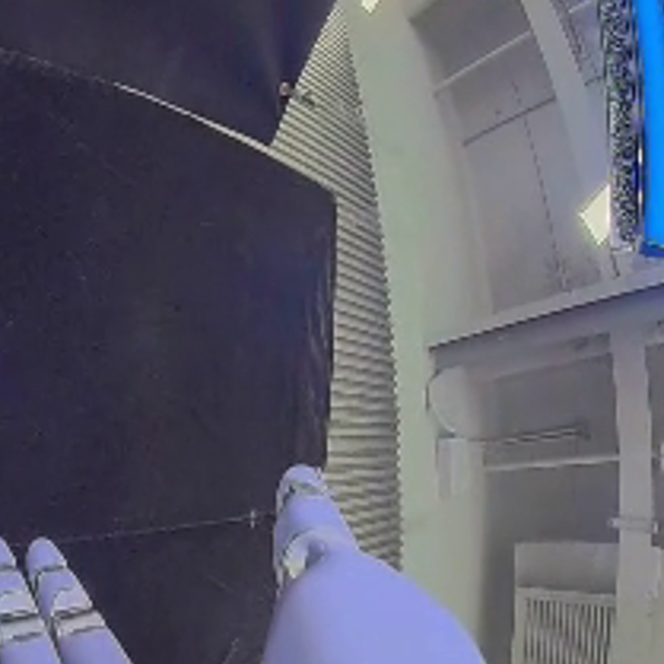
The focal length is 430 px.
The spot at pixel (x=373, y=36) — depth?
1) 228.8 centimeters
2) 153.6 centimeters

1) 228.8 centimeters

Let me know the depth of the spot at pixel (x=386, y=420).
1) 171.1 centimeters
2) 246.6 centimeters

1) 171.1 centimeters

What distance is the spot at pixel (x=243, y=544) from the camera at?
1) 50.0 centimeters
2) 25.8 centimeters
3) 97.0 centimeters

3) 97.0 centimeters

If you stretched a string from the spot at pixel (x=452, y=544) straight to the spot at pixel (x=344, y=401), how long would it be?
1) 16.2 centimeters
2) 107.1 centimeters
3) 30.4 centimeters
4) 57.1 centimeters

2) 107.1 centimeters

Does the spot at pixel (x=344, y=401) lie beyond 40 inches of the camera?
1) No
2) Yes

2) Yes

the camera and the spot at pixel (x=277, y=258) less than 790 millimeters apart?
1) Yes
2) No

2) No

